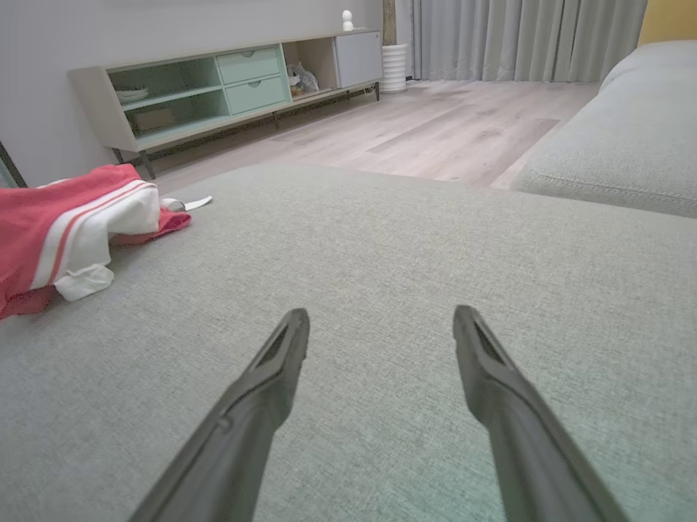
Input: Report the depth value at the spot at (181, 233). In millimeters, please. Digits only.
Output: 369
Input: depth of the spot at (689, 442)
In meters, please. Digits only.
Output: 0.123
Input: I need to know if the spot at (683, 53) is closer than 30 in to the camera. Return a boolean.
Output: False
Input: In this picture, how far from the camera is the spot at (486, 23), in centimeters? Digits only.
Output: 316.2
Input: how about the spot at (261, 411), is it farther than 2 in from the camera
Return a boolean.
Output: True
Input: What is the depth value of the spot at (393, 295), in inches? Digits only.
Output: 9.0
